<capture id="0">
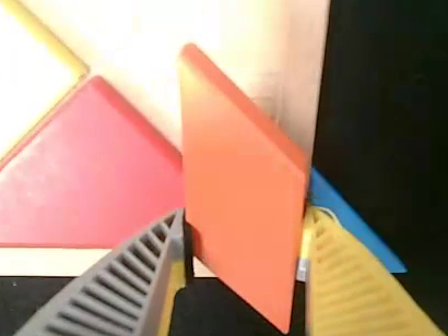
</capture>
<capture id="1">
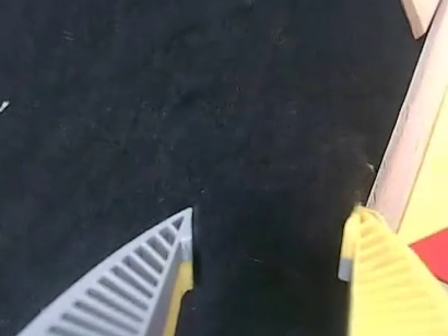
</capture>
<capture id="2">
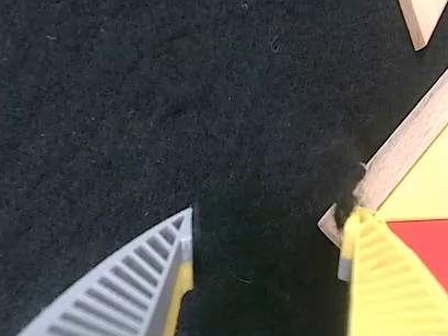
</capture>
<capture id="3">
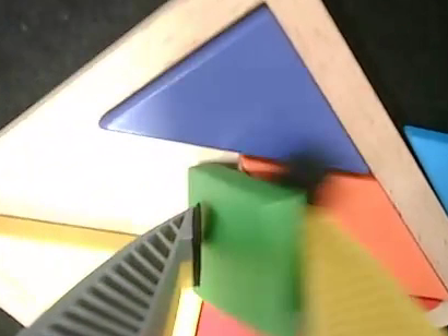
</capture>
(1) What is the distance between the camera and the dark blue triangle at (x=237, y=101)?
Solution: The camera sees the dark blue triangle at (x=237, y=101) at a depth of 111 millimetres.
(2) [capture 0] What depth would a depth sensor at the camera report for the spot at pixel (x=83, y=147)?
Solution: Relative to the camera, the spot at pixel (x=83, y=147) sits at a depth of 132 millimetres.
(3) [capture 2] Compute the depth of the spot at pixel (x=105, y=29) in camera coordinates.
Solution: The spot at pixel (x=105, y=29) is at a depth of 160 millimetres.
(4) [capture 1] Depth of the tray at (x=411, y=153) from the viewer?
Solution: The distance between the lens and the tray at (x=411, y=153) is 175 millimetres.
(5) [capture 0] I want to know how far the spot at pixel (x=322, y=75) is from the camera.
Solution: The camera is separated from the spot at pixel (x=322, y=75) by 137 millimetres.
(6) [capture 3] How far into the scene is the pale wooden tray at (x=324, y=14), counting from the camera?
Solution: Along the camera's viewing axis, the pale wooden tray at (x=324, y=14) is 100 millimetres out.
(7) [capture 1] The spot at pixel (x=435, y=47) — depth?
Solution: The distance from the camera to the spot at pixel (x=435, y=47) is 183 millimetres.
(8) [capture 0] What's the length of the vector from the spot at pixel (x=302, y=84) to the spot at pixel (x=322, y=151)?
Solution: The distance separating the spot at pixel (x=302, y=84) and the spot at pixel (x=322, y=151) is roughly 25 millimetres.
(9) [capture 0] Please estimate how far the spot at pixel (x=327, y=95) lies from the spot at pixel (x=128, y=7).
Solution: The estimated distance from the spot at pixel (x=128, y=7) to the spot at pixel (x=327, y=95) is 59 millimetres.
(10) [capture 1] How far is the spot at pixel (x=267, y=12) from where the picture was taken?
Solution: The depth of the spot at pixel (x=267, y=12) is 178 millimetres.
